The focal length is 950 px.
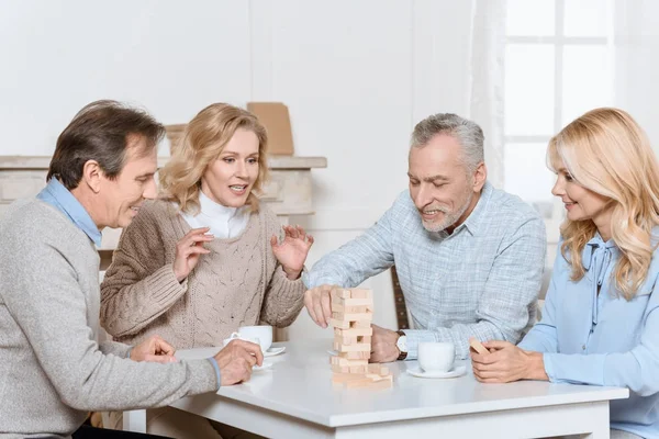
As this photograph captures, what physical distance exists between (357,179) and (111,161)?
8.31ft

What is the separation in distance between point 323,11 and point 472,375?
2.69m

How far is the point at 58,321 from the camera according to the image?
1.87 meters

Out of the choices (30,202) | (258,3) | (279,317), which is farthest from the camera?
(258,3)

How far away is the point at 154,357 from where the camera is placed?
88.1 inches

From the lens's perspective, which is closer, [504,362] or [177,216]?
[504,362]

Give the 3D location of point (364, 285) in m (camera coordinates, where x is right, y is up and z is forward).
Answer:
(0.17, -0.32, 4.62)

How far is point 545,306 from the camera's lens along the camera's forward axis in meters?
2.51

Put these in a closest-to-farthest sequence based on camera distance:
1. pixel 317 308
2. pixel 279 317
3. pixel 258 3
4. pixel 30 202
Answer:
pixel 30 202 → pixel 317 308 → pixel 279 317 → pixel 258 3

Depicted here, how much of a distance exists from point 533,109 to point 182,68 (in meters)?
1.63

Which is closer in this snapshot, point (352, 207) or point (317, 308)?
point (317, 308)

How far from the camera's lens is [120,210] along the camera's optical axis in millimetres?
2162

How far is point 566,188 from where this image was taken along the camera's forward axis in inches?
91.4

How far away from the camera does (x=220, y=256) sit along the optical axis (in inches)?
114

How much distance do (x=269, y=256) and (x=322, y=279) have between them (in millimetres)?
282

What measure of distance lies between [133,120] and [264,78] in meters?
2.22

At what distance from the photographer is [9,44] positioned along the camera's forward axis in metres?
3.97

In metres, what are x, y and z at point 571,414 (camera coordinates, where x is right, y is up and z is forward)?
(0.50, -0.40, 1.95)

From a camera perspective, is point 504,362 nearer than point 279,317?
Yes

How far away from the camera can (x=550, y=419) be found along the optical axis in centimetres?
192

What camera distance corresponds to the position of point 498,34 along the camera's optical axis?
4449 millimetres

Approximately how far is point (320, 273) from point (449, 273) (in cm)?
38

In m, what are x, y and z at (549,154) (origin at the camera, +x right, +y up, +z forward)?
(0.56, 0.16, 2.40)
